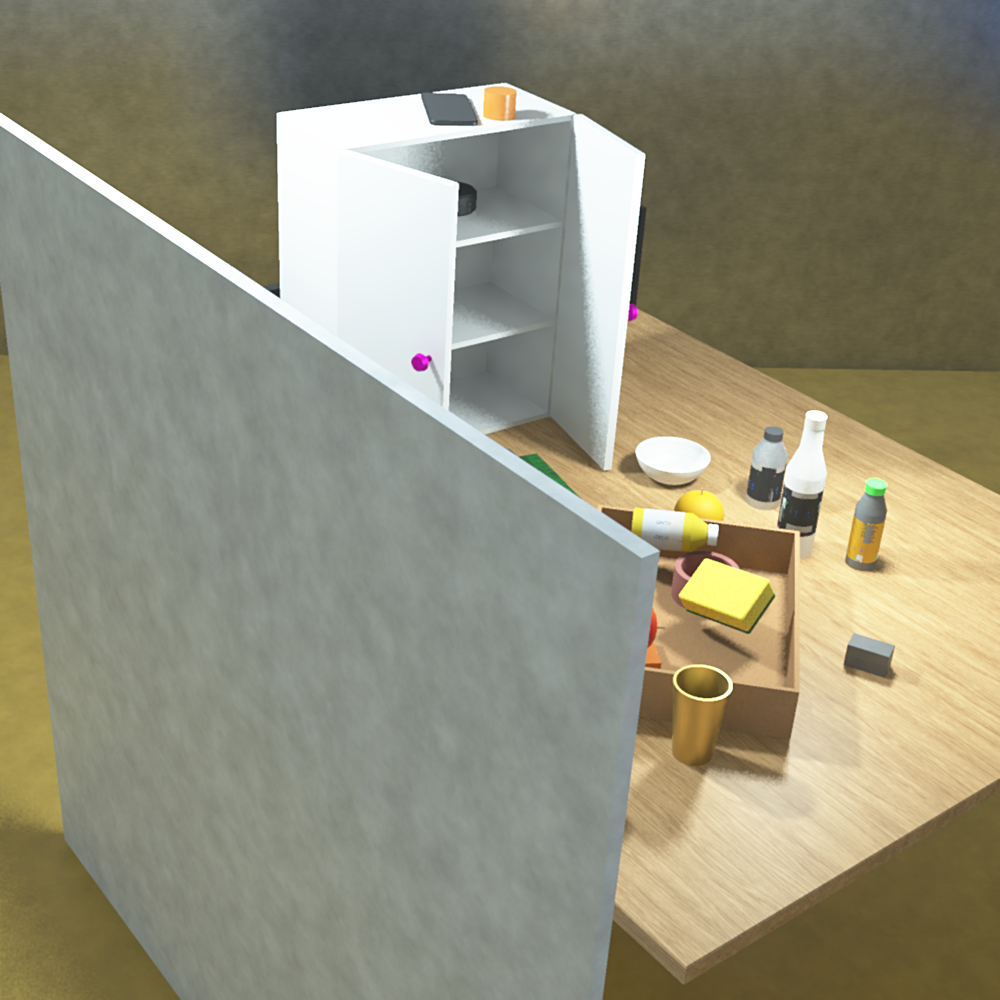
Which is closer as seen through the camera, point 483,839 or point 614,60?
point 483,839

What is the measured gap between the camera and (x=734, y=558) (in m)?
2.29

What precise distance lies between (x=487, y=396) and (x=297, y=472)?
1.08 metres

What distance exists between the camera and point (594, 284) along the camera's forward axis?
246.1 centimetres

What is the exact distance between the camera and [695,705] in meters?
1.84

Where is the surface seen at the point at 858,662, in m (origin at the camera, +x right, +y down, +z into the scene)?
(0.491, 0.223, 2.093)

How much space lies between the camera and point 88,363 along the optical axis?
2.11 meters

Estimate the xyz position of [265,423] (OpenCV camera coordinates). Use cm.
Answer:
(-26.4, -8.6, 172.0)

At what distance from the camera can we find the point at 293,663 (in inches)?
72.21

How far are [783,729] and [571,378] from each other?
85.1 cm

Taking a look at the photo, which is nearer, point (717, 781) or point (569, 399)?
point (717, 781)

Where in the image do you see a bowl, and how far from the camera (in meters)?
(672, 459), 2.573 meters

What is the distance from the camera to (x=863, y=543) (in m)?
2.30

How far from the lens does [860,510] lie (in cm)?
228.0

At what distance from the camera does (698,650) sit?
2.11 metres

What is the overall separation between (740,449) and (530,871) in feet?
4.18

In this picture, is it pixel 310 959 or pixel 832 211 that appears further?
pixel 832 211

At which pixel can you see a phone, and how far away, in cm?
[448, 109], 238.7 cm

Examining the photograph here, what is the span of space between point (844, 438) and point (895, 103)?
213.7 centimetres
